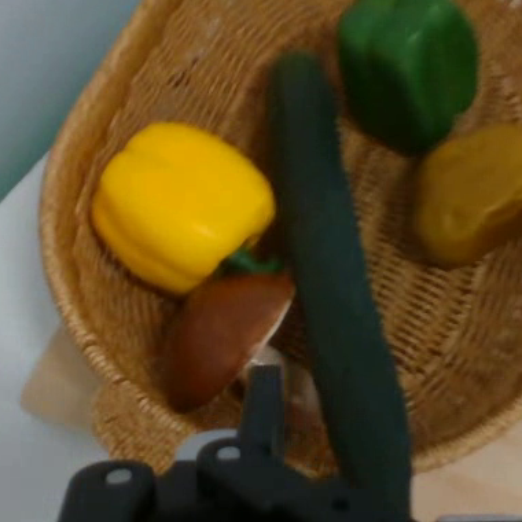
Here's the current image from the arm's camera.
- If this image were shown on a transparent display and viewed from its front, is the brown mushroom to the right or left of the long dark cucumber?
1) right 2) left
- 2
- After turning the image a quarter turn counterclockwise, would the long dark cucumber sit below or above the potato?
1) below 2) above
- 1
- In a mirror-image copy of the picture, is the brown mushroom farther left than the potato?
1) yes 2) no
- 2
- To back away from the yellow pepper @ (176,202), should the gripper move toward the left or right side of the image?
1) left 2) right
- 2
- To line the green pepper @ (410,59) up vertically with the yellow pepper @ (176,202) in the picture, must the green pepper @ (410,59) slide to the left?
1) yes 2) no
- 1
- If fog creeps into the image from the bottom edge, which of the potato or the brown mushroom is swallowed first?
1) the potato 2) the brown mushroom
- 2
